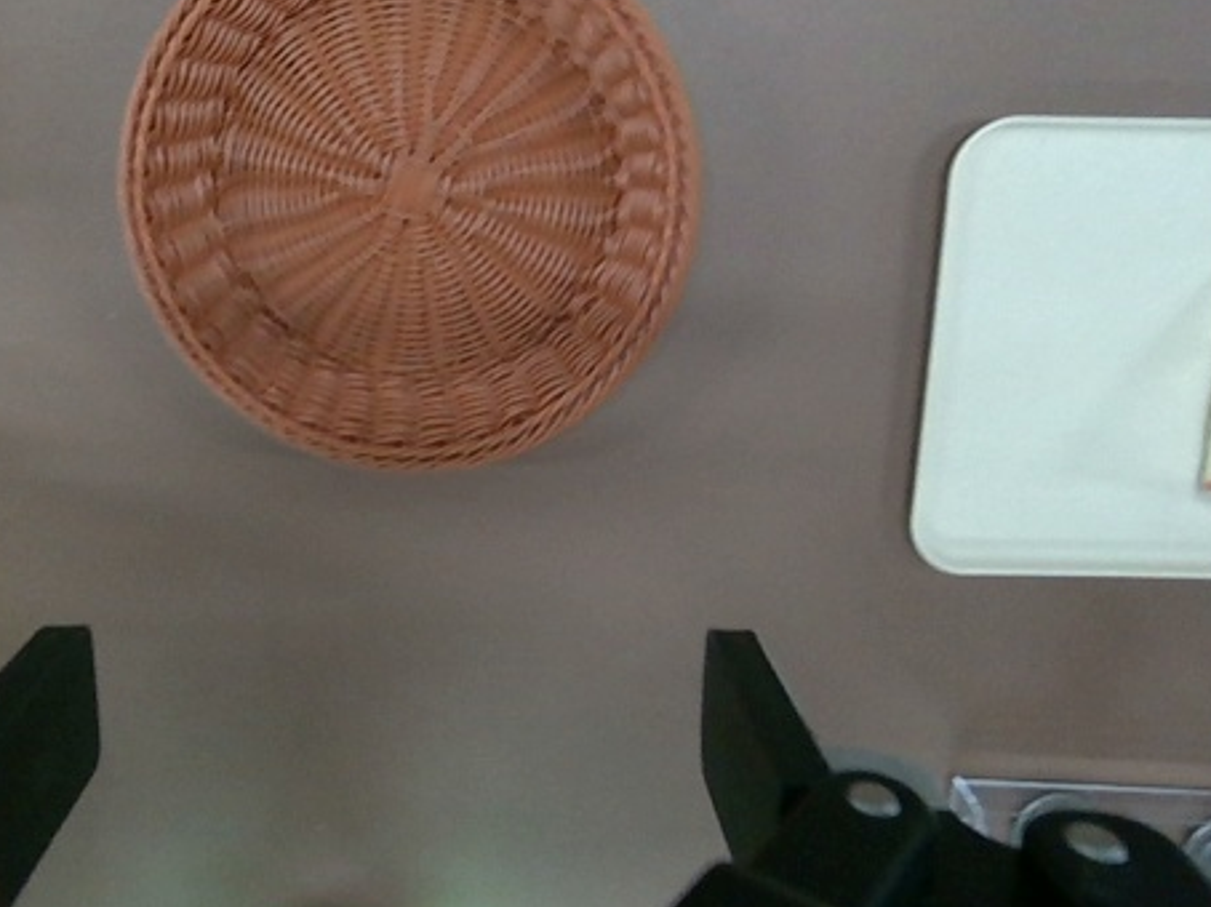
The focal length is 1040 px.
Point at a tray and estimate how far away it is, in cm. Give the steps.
Location: (1065, 353)
Opposite edges: (1121, 118), (1121, 574)
Span in the image = 574 − 118 = 456 px
Real span ≈ 26.9 cm
Depth = focal length × real span ÷ span in the image = 1040 × 26.9 ÷ 456 = 61.4 cm
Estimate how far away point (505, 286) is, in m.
0.57
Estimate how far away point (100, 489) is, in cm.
62.1
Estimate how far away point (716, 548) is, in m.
0.62
